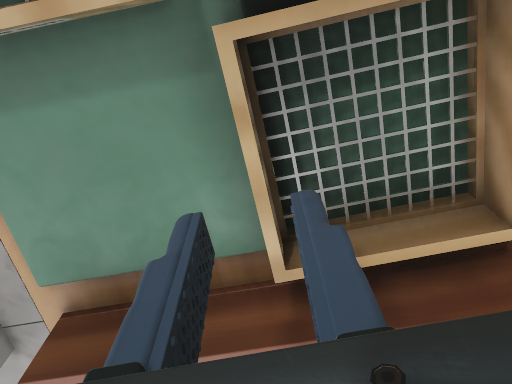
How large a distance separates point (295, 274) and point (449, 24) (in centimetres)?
16.5

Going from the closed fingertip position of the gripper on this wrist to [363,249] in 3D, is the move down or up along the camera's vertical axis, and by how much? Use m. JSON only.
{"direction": "down", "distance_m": 0.023}

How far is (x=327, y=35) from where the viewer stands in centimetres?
22.4

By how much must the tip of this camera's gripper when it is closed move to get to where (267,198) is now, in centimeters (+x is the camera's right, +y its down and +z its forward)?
(0.8, -0.9, 6.6)

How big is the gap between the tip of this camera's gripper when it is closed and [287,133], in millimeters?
100

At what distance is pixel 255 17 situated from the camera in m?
0.181

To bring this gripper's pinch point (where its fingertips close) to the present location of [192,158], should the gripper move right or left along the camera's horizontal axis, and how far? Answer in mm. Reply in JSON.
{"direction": "left", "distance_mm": 39}

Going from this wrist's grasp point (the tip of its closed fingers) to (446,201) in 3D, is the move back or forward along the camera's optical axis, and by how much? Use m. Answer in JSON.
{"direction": "forward", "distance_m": 0.108}

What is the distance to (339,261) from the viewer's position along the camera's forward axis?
4.01 inches

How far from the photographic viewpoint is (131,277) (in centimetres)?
30.4

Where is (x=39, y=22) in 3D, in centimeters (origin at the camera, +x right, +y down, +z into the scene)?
(-10.4, -8.2, 18.9)

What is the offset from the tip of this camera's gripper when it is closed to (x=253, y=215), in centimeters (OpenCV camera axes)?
(0.0, 0.4, 11.9)

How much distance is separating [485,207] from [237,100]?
17.6cm

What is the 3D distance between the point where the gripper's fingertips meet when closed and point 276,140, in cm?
10.8

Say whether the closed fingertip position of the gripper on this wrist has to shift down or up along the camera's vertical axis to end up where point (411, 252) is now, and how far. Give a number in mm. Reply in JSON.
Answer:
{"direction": "down", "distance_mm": 23}

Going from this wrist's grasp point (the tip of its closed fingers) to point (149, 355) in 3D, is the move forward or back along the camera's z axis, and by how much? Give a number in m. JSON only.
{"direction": "back", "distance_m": 0.066}

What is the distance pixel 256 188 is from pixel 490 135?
0.142 m

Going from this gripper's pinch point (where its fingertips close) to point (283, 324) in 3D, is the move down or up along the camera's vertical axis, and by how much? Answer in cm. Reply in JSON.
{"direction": "down", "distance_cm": 7.5}

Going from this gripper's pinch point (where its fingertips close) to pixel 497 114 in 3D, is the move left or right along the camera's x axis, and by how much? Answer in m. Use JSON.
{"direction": "right", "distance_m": 0.137}

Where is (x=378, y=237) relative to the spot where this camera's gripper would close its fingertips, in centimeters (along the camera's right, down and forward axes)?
(7.9, 1.6, 9.6)
